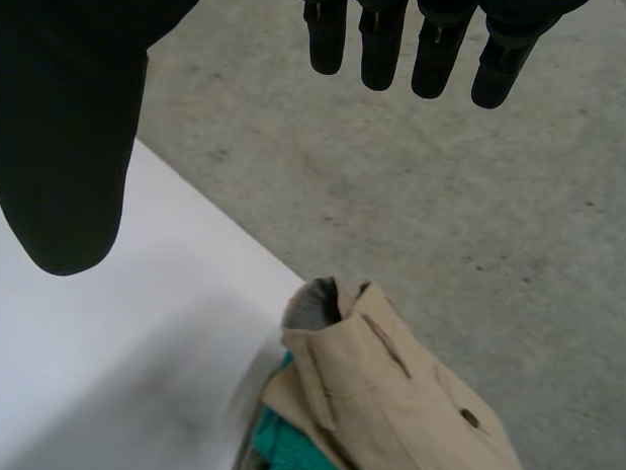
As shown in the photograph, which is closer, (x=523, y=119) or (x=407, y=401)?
(x=407, y=401)

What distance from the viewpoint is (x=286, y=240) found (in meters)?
0.668

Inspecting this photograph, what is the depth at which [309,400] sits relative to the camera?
0.750 feet

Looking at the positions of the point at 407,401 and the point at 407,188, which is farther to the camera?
the point at 407,188

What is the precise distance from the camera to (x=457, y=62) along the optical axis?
564 millimetres

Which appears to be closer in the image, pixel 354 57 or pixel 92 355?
pixel 92 355

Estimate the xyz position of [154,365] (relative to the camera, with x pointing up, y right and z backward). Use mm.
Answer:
(-105, -129, -321)

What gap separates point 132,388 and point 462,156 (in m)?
0.523

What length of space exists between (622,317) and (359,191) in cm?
45.3

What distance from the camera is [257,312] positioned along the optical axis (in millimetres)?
494

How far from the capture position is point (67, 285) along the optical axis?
32.0cm

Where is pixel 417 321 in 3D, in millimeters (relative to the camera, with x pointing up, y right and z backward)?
(-145, 174, -673)

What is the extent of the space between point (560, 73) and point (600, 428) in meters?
0.581

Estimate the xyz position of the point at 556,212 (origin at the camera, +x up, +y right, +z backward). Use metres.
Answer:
(0.034, 0.365, -0.599)

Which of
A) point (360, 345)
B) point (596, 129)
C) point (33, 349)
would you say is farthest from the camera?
point (596, 129)

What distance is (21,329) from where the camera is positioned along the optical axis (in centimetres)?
26.7

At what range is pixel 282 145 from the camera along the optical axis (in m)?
0.628

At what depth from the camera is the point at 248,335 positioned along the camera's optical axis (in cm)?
44.1

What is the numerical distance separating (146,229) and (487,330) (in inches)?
21.55

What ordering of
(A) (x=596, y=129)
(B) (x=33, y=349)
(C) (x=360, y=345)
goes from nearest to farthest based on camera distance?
(C) (x=360, y=345) < (B) (x=33, y=349) < (A) (x=596, y=129)

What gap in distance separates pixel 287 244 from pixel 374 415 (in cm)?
46.9

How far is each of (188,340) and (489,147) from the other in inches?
19.34

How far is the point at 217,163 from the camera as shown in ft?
2.130
